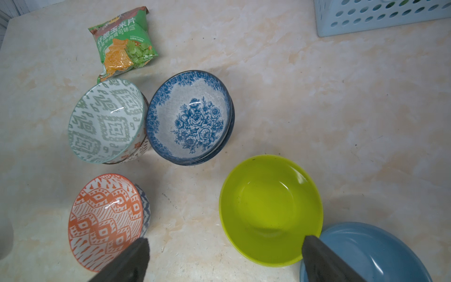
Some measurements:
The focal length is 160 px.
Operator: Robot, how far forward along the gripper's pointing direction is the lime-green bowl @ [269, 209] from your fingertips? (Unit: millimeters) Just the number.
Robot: 94
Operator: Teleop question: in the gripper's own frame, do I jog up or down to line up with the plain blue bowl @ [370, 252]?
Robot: down
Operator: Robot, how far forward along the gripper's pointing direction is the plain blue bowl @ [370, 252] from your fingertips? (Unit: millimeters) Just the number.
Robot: 51
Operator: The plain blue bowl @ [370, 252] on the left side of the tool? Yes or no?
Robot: no
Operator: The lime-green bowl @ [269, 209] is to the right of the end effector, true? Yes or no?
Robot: yes
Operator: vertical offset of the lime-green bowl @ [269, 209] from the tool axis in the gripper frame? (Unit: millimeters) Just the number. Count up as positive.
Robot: -77
